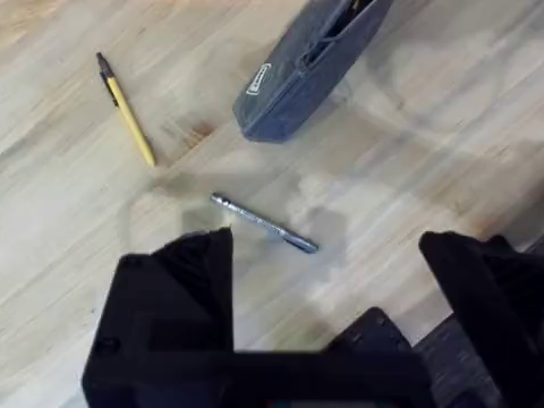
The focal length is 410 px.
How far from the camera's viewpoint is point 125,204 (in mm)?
477

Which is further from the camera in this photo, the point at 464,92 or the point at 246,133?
the point at 464,92

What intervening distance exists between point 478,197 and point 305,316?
0.26 meters

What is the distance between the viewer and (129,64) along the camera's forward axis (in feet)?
1.57

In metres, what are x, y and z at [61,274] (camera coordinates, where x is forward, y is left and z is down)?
(0.466, 0.248, 0.084)

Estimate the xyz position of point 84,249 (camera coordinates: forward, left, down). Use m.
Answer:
(0.470, 0.222, 0.054)

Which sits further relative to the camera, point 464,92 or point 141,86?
point 464,92

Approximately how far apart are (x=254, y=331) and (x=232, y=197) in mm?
164

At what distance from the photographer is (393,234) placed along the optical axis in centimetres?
52.3

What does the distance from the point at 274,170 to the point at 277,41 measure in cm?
15.6

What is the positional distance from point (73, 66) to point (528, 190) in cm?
57.8

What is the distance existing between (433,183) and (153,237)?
0.35m

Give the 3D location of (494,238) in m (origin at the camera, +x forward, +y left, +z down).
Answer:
(0.536, -0.273, 0.043)

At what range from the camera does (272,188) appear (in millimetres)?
502

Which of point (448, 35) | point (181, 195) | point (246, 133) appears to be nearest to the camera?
point (246, 133)

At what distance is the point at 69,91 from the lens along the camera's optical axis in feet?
1.54

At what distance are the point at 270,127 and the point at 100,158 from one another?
0.670ft

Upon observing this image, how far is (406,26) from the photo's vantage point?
1.729ft

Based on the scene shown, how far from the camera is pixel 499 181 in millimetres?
542

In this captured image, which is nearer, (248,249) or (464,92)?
(248,249)

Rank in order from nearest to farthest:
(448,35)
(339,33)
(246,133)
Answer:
(339,33) < (246,133) < (448,35)

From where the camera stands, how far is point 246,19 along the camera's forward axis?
0.50m

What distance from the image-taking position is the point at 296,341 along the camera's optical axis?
0.51m
